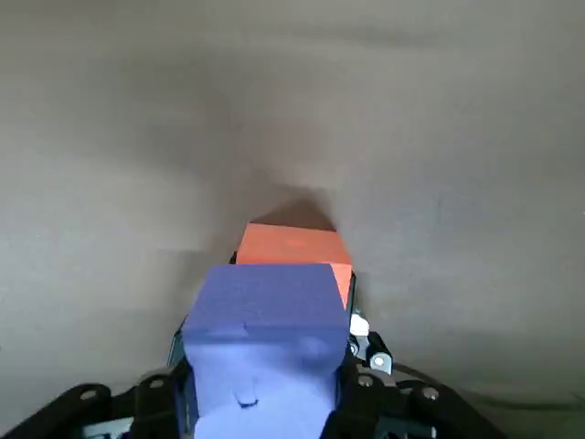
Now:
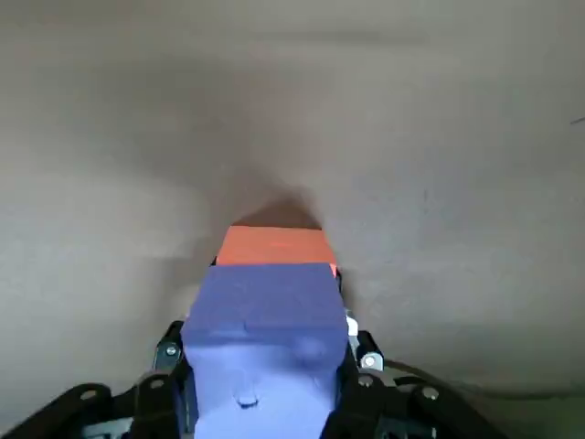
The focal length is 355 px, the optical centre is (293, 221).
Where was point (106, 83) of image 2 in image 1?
[133, 79]
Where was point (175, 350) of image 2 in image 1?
hidden
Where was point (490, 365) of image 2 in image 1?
[495, 372]
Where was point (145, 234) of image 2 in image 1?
[163, 229]
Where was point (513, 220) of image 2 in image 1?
[524, 230]
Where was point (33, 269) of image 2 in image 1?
[50, 258]
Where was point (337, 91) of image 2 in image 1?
[359, 95]
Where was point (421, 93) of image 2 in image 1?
[441, 101]
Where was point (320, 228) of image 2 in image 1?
[335, 229]
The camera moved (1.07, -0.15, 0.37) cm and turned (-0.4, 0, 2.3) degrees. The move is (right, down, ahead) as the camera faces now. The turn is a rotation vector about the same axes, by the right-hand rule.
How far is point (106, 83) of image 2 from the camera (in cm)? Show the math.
Match in image 1: (133, 79)
Lens distortion: small
Without the rotation = (133, 79) rotated by (0.4, 0, -2.3) degrees = (127, 83)
Shift in x = 127 − 106 = 21 px
Pixels from centre = 127 − 293 = -166 px
Depth = (focal length × move right − pixels from centre × move ahead) / shift = (355 × 1.07 − (-166) × 0.37) / 21 = (379.85 − (-61.42)) / 21 = 441.27 / 21 = 21.0 cm
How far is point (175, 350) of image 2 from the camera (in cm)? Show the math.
Match in image 1: hidden, so can't triangulate
Estimated depth ≈ 18.6 cm
